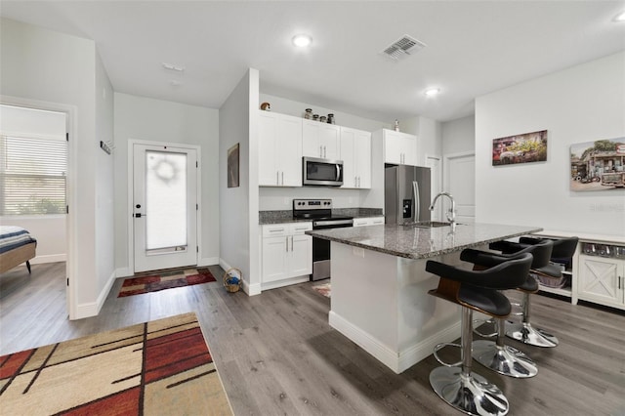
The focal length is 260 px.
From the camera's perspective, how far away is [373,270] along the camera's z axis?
1.93 metres

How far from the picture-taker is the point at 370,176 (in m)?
4.83

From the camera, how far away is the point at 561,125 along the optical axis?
3.34 meters

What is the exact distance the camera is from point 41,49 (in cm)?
245

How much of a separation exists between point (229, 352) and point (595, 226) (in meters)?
4.30

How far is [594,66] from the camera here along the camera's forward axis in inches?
121

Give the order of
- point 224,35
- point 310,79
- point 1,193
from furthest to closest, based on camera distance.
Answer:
point 1,193, point 310,79, point 224,35

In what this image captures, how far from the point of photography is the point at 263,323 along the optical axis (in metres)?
2.49

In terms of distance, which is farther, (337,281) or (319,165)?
(319,165)

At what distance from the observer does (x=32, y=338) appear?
2.22m

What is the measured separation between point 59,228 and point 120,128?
252cm

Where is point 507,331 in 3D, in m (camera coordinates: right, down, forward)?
(1.76, 1.11, 2.30)

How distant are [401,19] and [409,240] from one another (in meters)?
2.06

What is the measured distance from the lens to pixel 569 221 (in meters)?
3.26

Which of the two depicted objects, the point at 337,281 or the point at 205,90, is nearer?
the point at 337,281

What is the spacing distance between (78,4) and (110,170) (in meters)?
2.08

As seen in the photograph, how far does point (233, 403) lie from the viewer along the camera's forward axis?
1.51 m

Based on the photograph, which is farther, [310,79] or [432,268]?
[310,79]

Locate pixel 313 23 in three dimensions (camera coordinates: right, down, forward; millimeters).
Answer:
(14, -1742, 2414)

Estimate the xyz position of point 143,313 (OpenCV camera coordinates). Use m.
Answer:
(-1.80, 1.13, 2.71)

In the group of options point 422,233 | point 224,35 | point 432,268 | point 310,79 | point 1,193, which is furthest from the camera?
point 1,193

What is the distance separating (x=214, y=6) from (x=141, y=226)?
135 inches

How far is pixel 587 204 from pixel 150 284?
228 inches
